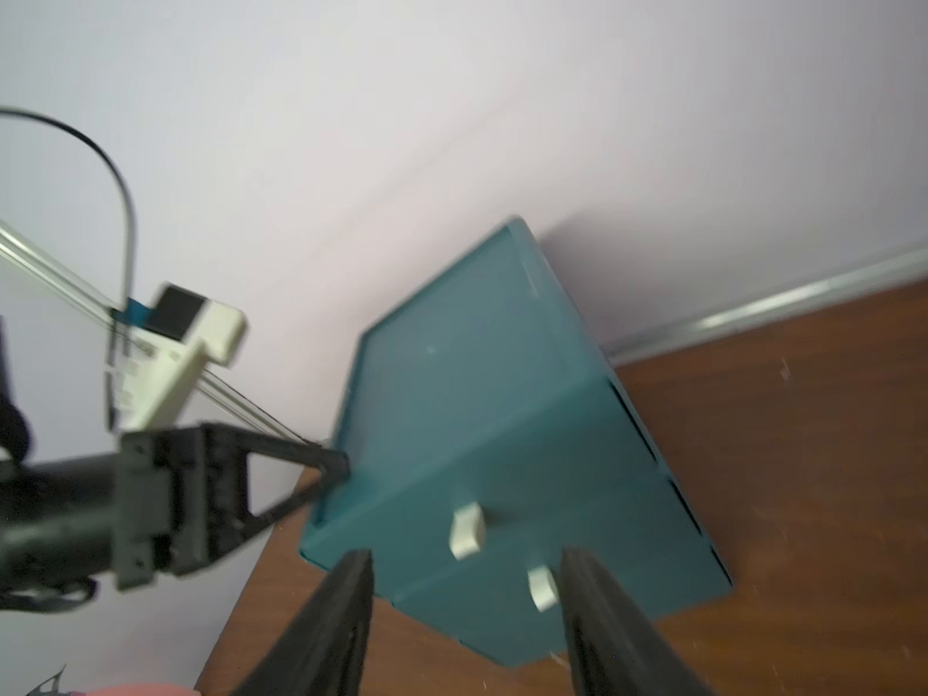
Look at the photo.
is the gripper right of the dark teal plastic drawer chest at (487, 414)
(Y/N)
N
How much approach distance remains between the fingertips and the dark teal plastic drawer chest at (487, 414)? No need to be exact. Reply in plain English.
About 85 mm, forward only.
